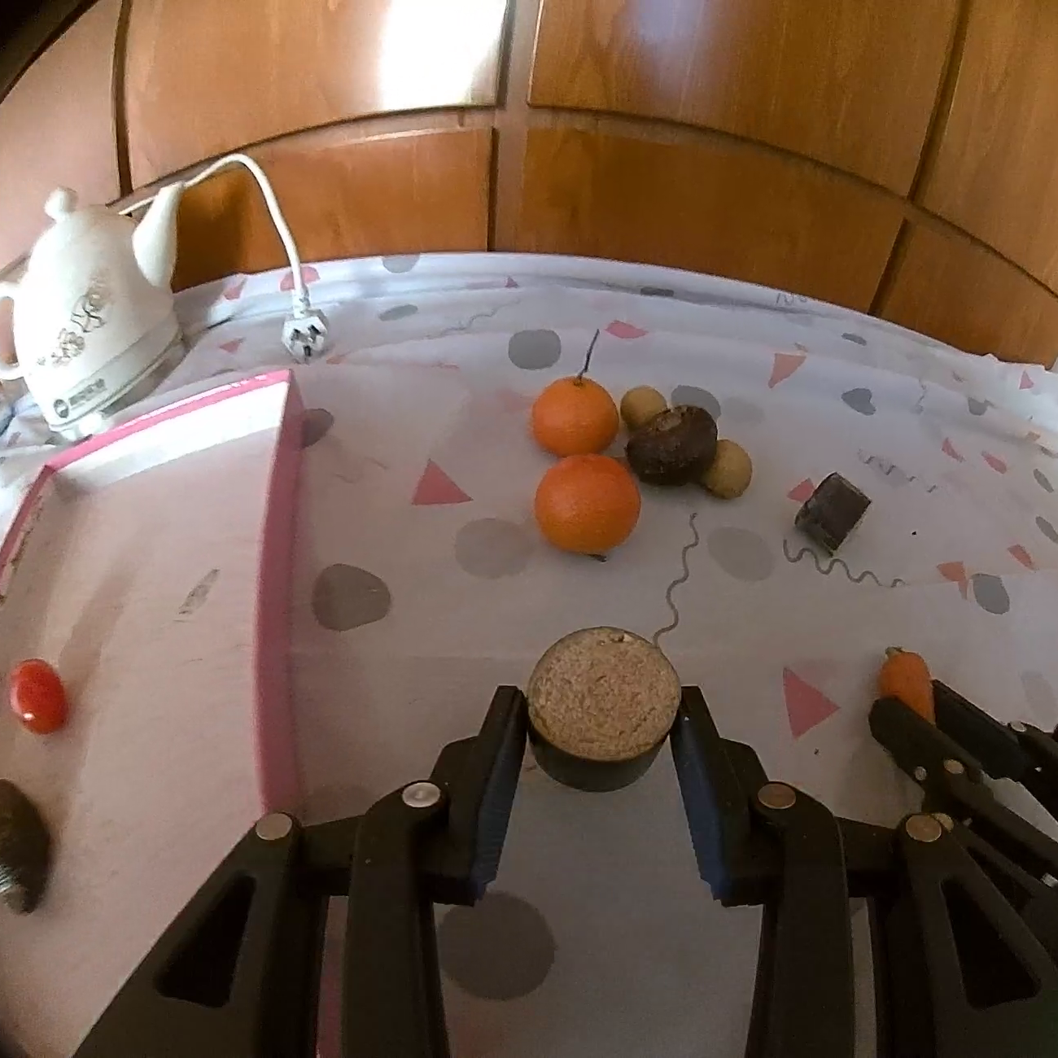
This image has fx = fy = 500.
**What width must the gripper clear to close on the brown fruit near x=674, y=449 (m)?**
about 0.040 m

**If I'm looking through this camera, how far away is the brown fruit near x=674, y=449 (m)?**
about 0.212 m

